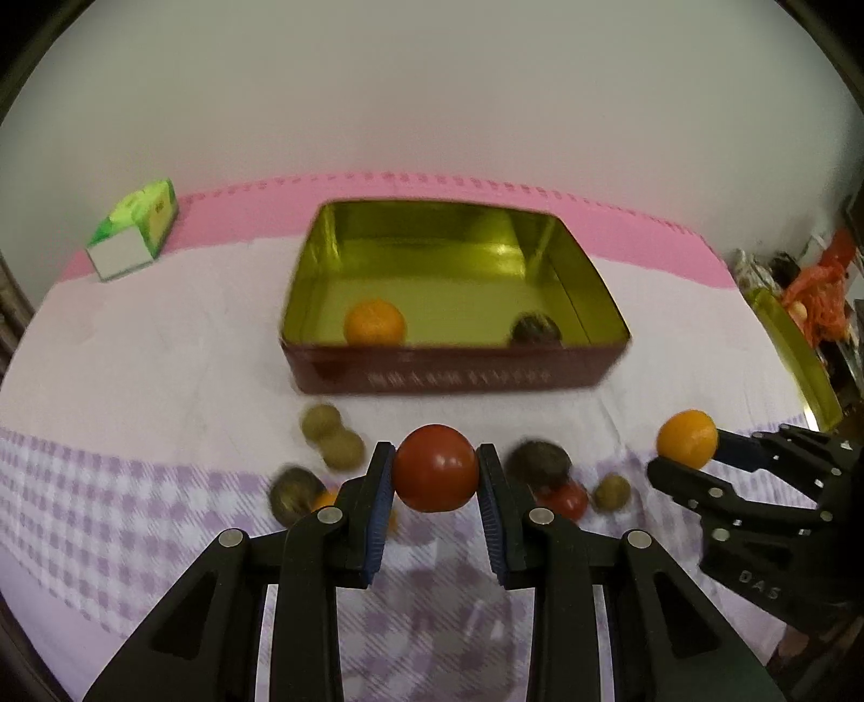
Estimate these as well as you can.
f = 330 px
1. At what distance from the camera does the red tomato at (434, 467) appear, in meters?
0.102 m
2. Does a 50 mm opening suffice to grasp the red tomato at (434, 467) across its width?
yes
